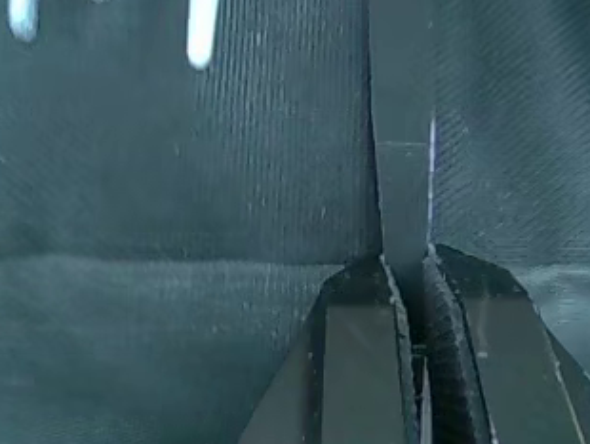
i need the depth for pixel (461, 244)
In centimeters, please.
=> Maybe 10.3 centimeters.
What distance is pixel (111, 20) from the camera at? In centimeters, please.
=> 11.5 centimeters.
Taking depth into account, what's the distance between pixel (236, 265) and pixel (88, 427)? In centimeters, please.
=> About 2.9 centimeters, straight-line.
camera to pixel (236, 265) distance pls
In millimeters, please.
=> 108 millimeters or so.
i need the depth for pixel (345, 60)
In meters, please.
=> Depth: 0.110 meters.
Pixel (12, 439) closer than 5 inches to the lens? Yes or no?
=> Yes.
